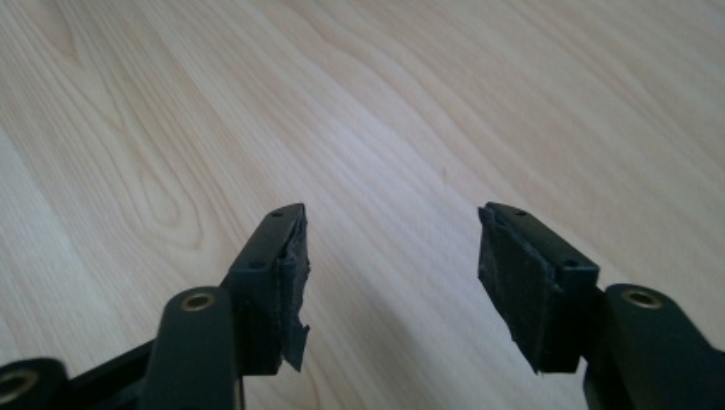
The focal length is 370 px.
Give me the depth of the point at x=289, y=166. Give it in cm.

16.5 cm

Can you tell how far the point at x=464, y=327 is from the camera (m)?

0.143 m

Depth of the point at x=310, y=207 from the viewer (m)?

0.157 m

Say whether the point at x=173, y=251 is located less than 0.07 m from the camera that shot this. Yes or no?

No

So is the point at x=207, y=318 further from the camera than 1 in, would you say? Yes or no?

Yes

